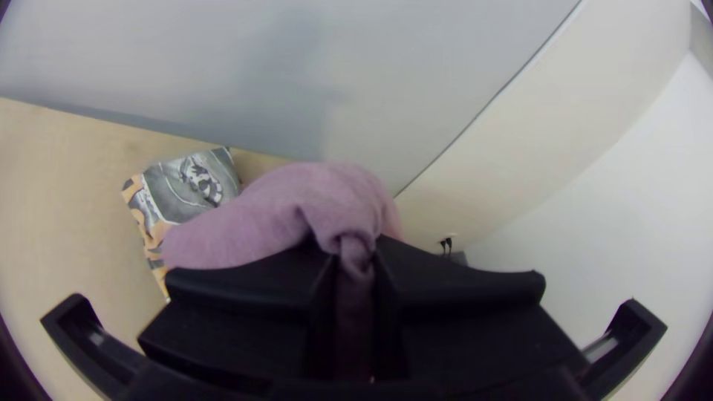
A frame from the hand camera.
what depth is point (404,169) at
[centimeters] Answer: 61
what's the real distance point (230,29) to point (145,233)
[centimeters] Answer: 27
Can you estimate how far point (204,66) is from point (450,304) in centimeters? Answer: 39
